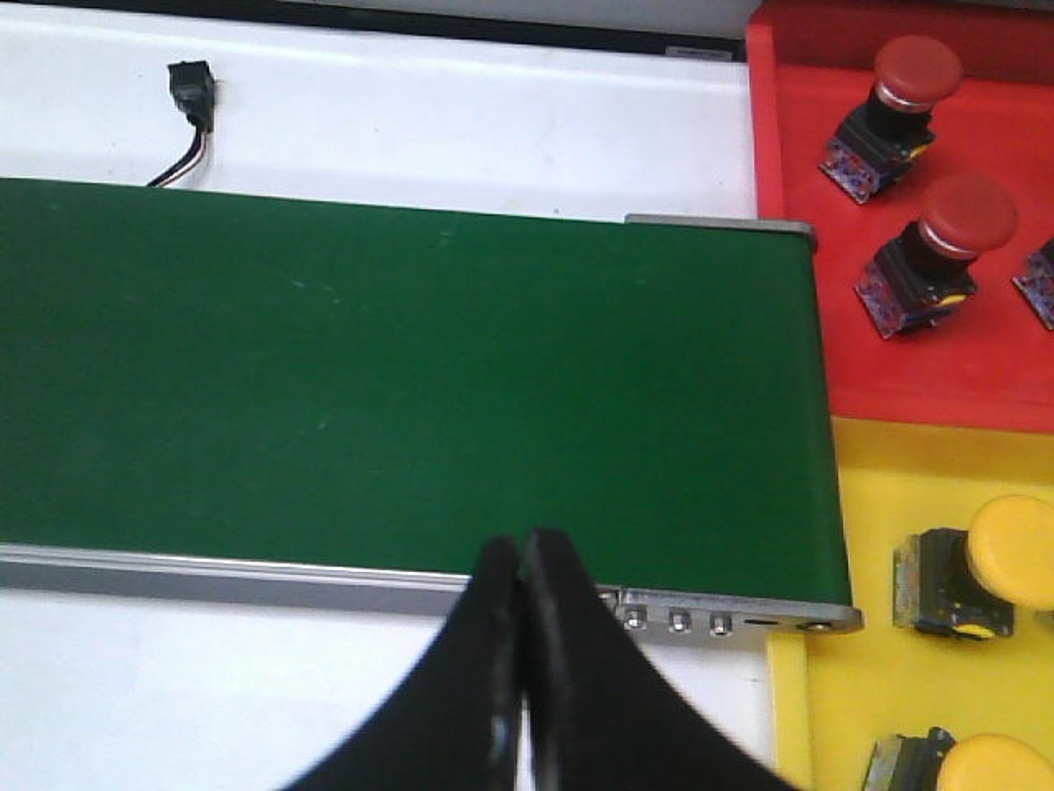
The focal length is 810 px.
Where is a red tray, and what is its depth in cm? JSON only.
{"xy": [982, 369], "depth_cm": 38.0}
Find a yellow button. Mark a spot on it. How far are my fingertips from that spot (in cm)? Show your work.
Where the fingertips would meet: at (542, 599), depth ≈ 11.7 cm
Yellow button: at (1012, 528), depth ≈ 26.9 cm
Forward = object depth − fingertip depth = 26.9 − 11.7 = 15.2 cm
Right of the fingertips ≈ 15.8 cm
Down from the fingertips ≈ 1.8 cm
Distance = √(forward² + right² + down²) = √(15.2² + 15.8² + 1.8²) = 22.0 cm
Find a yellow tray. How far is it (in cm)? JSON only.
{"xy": [876, 683], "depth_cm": 31.8}
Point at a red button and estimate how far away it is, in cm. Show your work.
Location: (916, 66)
Edges: (879, 49), (956, 88)
Span in pixels = √((956 − 879)² + (88 − 49)²) = 86 px
Real span ≈ 3.7 cm
Distance from the camera = focal length × real span ÷ span in pixels = 810 × 3.7 ÷ 86 = 34.8 cm
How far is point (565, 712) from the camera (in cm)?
7.1
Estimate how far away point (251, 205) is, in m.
0.33
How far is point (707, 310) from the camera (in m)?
0.31
